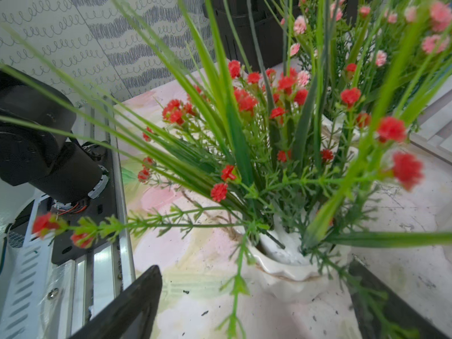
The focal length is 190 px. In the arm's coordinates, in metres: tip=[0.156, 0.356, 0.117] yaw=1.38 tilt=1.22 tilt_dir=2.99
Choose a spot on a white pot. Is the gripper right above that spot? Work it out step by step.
White pot: pixel (288, 264)
Spot straight below the gripper: (266, 311)
Offset right in the picture ≈ 0.020 m
Offset up in the picture ≈ 0.013 m
Picture right, in the arm's axes = (cos(yaw), sin(yaw)) = (cos(1.38), sin(1.38)) = (0.190, 0.982)
Picture up, in the arm's axes = (-sin(yaw), cos(yaw)) = (-0.982, 0.190)
Move = offset right × picture right + offset up × picture up = 0.020 × (0.190, 0.982) + 0.013 × (-0.982, 0.190) = (-0.009, 0.022) m
Target = tip + move = (0.156, 0.356) + (-0.009, 0.022) = (0.147, 0.378) m
Length of the move = √((-0.009)² + 0.022²) = 0.024 m
Lined up (within 0.02 m)? 0.024 ≥ 0.02, so no
